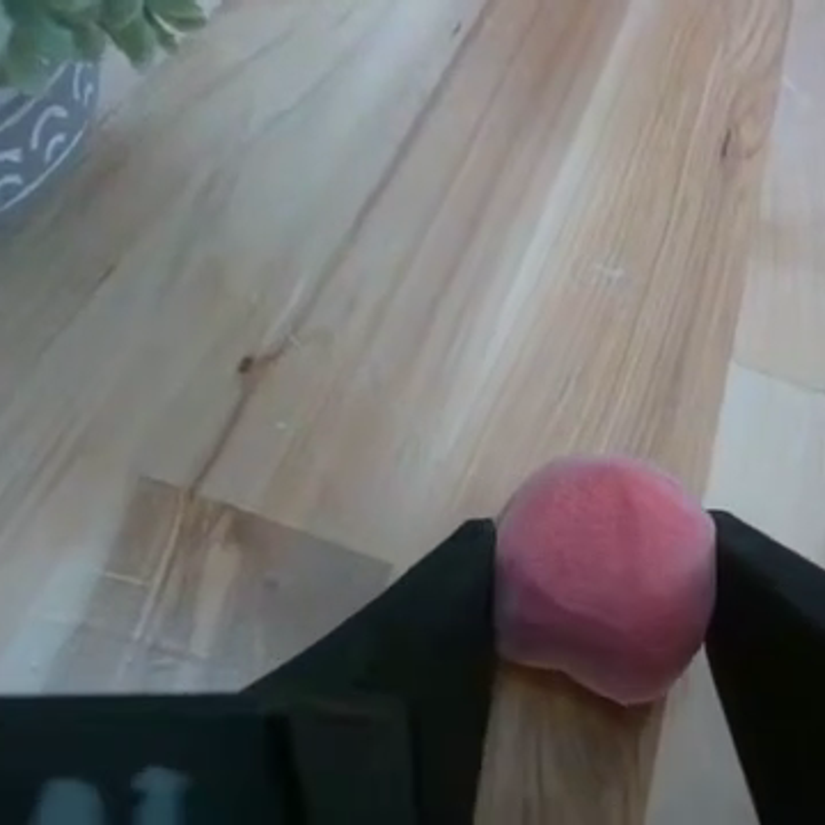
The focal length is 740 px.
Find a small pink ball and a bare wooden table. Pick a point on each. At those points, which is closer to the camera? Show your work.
Small pink ball: pixel (603, 571), depth: about 9.2 cm
Bare wooden table: pixel (358, 273), depth: about 13.6 cm
Depths: 9.2 < 13.6
Closer to the camera: small pink ball
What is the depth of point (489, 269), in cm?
14.2
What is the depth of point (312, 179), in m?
0.146
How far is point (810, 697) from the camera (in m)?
0.071
